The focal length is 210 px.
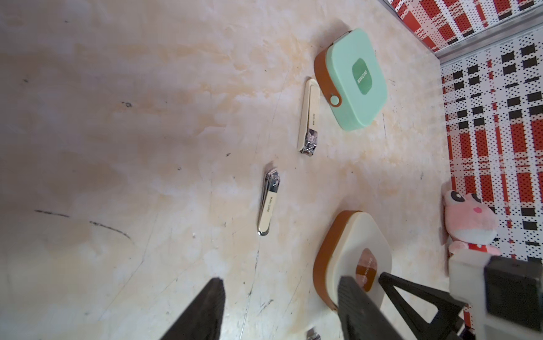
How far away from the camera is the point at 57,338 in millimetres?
119

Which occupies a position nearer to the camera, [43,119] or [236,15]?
[43,119]

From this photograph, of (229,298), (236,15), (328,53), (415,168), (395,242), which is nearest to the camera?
(229,298)

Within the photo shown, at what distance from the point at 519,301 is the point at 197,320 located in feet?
0.62

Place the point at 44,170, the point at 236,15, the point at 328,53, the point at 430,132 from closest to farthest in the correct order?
1. the point at 44,170
2. the point at 236,15
3. the point at 328,53
4. the point at 430,132

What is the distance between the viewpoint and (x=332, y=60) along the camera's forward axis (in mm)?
238

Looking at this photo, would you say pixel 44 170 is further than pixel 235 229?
No

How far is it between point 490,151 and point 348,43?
0.57 metres

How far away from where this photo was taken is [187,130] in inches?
6.56

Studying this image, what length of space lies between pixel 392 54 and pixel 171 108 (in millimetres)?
420

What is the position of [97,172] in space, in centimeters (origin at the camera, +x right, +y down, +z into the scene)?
(-10.6, 0.1, 13.4)

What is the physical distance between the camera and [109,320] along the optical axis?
132 mm

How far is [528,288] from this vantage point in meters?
0.12

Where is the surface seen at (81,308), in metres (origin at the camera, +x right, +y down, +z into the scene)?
(-0.108, 0.074, 0.125)

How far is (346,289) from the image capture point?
8.5 cm

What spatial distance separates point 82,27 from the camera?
13.6 cm

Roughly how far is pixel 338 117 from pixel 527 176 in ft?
1.89

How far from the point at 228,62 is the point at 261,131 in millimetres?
65

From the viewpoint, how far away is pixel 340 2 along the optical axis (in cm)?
30.3

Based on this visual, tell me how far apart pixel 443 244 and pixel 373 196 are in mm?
310

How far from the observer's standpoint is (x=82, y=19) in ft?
0.45

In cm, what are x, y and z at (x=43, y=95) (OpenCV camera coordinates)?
(-12.7, -3.9, 12.4)

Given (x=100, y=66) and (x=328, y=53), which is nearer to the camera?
(x=100, y=66)
